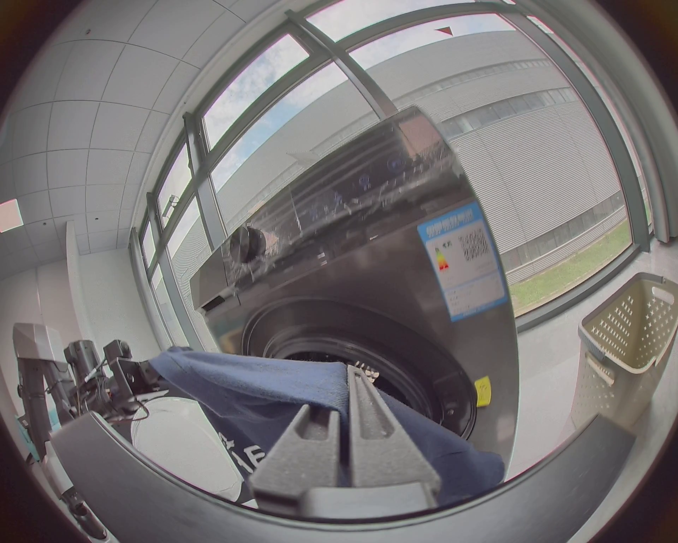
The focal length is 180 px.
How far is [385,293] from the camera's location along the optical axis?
0.666ft

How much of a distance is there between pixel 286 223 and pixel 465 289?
0.737 ft

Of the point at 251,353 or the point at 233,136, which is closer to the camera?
the point at 251,353

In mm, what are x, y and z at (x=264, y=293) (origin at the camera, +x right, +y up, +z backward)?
(-119, -36, -277)

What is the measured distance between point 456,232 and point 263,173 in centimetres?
135.4

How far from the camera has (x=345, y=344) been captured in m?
0.244

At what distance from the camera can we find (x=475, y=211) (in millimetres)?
150

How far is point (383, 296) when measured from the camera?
0.671ft

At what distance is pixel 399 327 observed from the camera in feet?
0.682

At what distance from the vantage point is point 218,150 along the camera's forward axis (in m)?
1.182

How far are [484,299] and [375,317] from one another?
124 mm

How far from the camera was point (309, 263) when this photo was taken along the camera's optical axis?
0.749 ft

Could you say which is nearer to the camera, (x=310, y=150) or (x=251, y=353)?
(x=251, y=353)

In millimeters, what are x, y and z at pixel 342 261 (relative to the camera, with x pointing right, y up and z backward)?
(3, 11, -213)

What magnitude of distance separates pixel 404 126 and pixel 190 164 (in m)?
2.006

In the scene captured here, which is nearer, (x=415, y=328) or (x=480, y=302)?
(x=480, y=302)

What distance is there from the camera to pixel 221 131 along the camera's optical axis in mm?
1165

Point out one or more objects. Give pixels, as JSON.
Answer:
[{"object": "basket", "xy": [629, 347]}, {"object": "navy fabric", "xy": [268, 390]}]
